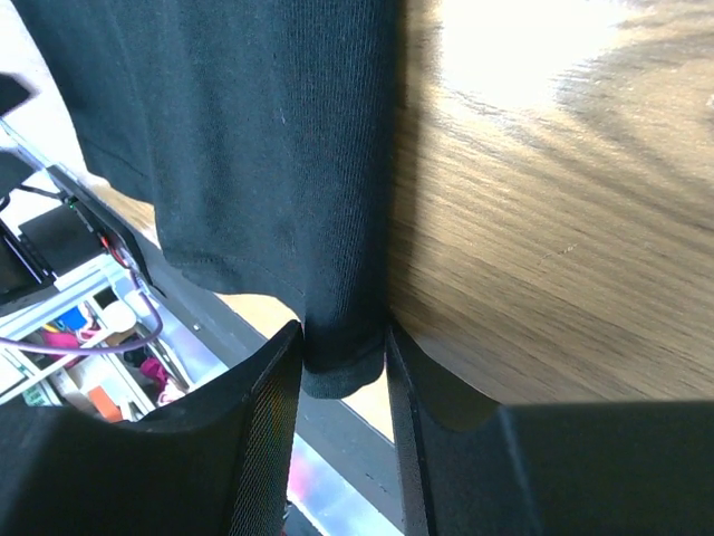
Prompt: How far back from the lens is the black t-shirt at pixel x=245, y=135? Give it in cm. Round it. Return JSON.
Response: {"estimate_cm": 14}

Prompt: How far back from the lens is pixel x=451, y=54? Give it in cm. Round it. Return JSON.
Response: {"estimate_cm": 8}

Prompt: How far back from the lens is pixel x=661, y=239? Give it in cm. Round it. Return JSON.
Response: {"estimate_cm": 7}

Prompt: How far back from the lens is pixel x=229, y=412? Give it in cm. Round it. Return JSON.
Response: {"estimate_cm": 7}

